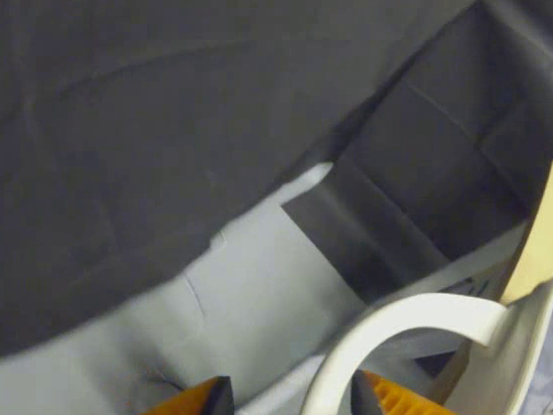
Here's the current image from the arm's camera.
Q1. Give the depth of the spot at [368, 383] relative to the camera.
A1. That's 12.2 centimeters.

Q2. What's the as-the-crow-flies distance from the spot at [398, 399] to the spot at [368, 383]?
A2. About 2.1 centimeters.

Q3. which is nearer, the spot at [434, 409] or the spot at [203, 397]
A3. That would be the spot at [434, 409].

